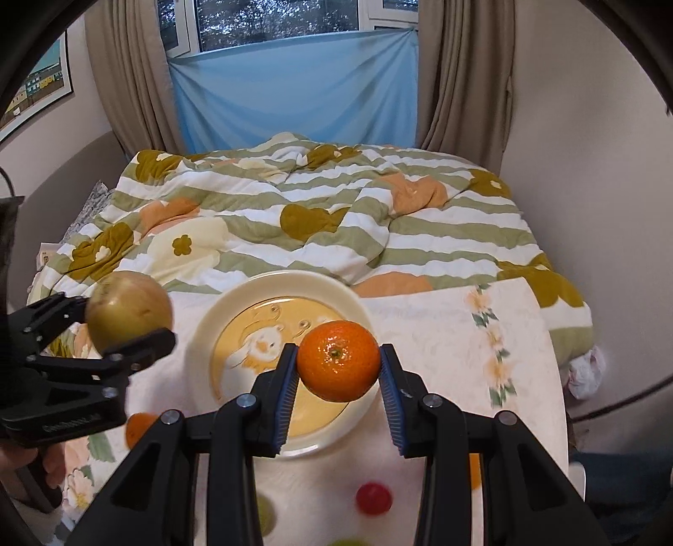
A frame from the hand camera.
Which half, top or bottom, does the white floral cloth at pixel (462, 335) occupy after the frame is given a three-quarter turn anticlockwise? -> bottom
Dragging the plate at pixel (222, 311) to the left in the image: away from the centre or toward the centre? -> away from the centre
